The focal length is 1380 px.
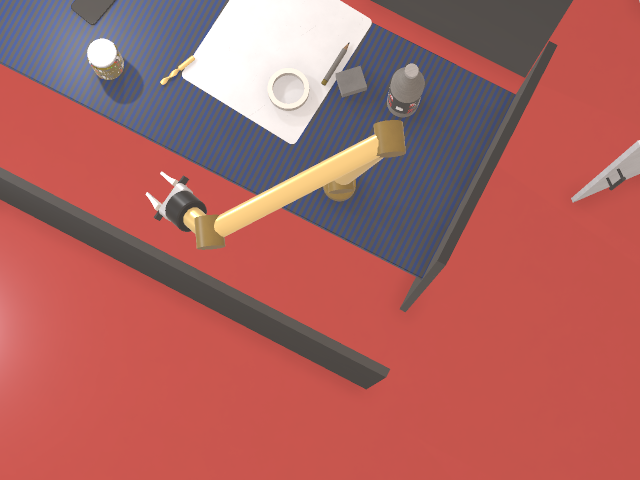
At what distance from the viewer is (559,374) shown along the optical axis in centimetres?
401.3

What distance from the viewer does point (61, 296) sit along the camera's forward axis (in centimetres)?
403.3

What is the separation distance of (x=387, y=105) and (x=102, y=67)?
2.228ft

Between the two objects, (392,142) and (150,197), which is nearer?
(392,142)

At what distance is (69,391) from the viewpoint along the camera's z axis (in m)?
3.997

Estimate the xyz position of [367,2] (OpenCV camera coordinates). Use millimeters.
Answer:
(143, -713, 4156)

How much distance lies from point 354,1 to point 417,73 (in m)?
1.192

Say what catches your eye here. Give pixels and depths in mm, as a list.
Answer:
- marker (335, 65): 3319 mm
- block (351, 81): 3292 mm

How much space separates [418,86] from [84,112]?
135.8 centimetres

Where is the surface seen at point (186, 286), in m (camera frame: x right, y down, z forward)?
(-0.336, 0.117, 3.489)

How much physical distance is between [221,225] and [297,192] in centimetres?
17.4

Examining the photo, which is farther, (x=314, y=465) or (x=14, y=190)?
(x=314, y=465)

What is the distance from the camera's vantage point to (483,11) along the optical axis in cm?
375.9

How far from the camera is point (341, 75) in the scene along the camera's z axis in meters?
3.293

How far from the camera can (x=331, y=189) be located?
3.168m

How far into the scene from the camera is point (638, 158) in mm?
3555

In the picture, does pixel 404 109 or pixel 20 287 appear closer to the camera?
pixel 404 109

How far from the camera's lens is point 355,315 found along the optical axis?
4.032 m
